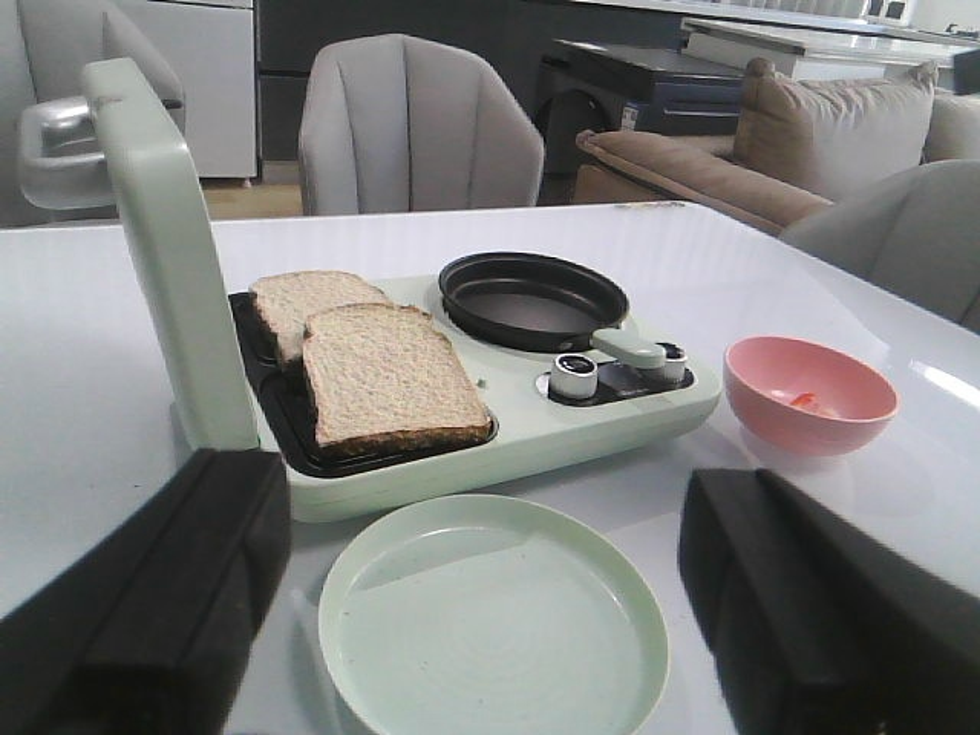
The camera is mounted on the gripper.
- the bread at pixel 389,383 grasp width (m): 0.103
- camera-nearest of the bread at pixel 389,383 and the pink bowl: bread
